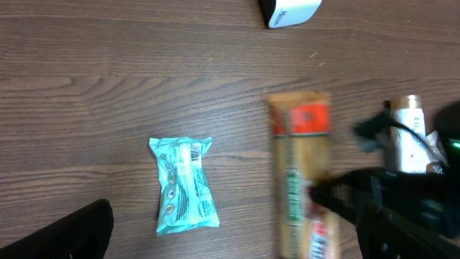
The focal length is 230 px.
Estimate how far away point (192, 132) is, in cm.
35.2
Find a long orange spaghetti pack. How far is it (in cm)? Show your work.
Position in the image: (299, 108)
Opposite edges: (276, 178), (331, 174)
Size in pixels = √((331 - 276)² + (178 - 174)²) = 55 px
Physical size ≈ 8.0 cm
Depth = focal length × physical size / size in pixels = 230 × 8.0 / 55 = 33.5 cm
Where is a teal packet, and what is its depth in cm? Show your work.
Position in the image: (187, 208)
Opposite edges: (180, 137), (188, 230)
Size in pixels = √((188 - 180)² + (230 - 137)²) = 93 px
Physical size ≈ 12.4 cm
Depth = focal length × physical size / size in pixels = 230 × 12.4 / 93 = 30.7 cm
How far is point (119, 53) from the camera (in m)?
0.340
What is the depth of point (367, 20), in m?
0.473
